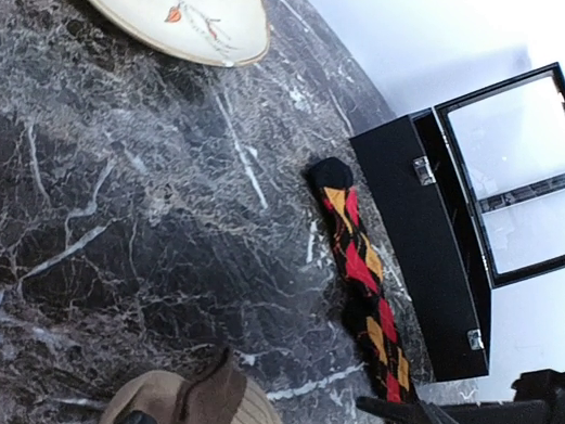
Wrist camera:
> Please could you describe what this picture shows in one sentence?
A dark, white-veined marbled surface holds a diamond-patterned sock, a bundled tan ribbed fabric item, part of a pale dish and an open case with a clear-paned lid.
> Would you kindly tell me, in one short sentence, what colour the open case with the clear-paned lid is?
The case is black.
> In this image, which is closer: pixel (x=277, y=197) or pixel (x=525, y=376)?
pixel (x=525, y=376)
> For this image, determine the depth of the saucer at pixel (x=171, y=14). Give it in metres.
approximately 0.213 metres
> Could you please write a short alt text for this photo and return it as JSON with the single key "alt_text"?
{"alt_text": "Patterned sock, tan ribbed fabric item, pale dish and open case on a marbled surface"}
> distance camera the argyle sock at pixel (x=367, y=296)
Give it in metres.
approximately 0.290 metres
